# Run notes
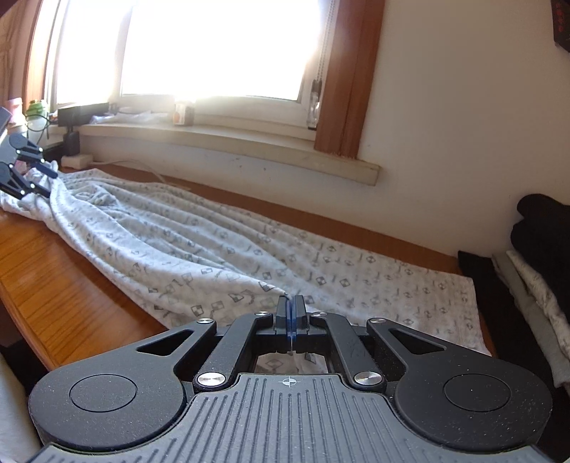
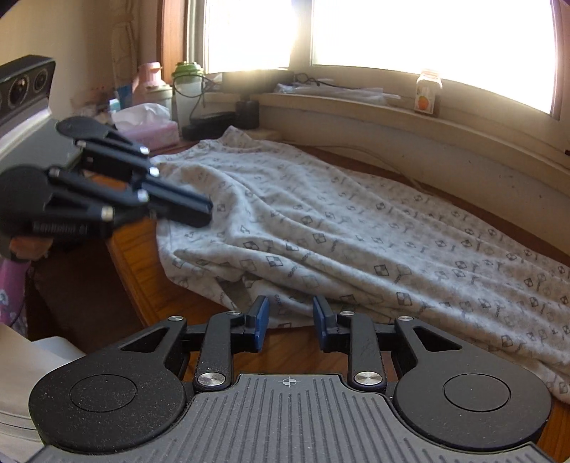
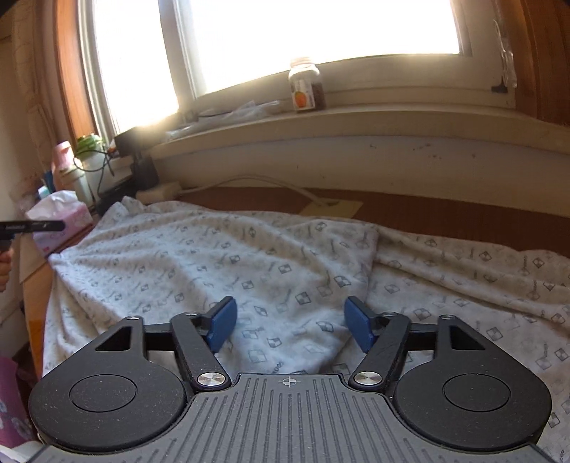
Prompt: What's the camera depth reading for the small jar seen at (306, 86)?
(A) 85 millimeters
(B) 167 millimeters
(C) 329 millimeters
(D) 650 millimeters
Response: C

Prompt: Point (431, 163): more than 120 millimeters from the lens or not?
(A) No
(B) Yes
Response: B

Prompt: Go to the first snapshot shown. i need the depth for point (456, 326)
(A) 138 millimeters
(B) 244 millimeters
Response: B

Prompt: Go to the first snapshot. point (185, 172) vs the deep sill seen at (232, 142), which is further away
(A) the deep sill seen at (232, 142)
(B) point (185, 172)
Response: B

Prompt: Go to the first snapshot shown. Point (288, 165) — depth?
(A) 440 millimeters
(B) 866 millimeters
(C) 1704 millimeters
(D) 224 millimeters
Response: A

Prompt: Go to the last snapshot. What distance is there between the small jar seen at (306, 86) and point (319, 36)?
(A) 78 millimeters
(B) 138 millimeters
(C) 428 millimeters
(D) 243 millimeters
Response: B

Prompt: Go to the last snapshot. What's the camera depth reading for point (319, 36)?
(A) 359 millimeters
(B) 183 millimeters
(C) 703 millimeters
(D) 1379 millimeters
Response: A

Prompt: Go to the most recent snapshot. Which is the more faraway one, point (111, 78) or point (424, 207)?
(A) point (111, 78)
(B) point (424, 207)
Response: A

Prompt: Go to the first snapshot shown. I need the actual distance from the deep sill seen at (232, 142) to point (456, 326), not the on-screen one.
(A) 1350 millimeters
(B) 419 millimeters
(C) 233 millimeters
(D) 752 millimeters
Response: B

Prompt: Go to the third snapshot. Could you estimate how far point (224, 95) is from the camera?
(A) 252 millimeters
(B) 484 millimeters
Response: B

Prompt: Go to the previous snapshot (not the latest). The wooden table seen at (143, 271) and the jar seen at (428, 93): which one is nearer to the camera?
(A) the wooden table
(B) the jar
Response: A

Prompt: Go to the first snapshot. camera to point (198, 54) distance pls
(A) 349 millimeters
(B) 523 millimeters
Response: B

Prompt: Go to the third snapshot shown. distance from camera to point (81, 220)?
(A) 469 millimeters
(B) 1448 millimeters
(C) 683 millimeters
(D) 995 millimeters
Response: A

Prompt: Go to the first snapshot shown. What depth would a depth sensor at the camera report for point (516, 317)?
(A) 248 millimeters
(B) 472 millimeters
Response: A

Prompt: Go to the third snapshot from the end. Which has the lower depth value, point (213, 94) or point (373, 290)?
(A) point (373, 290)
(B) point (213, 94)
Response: A

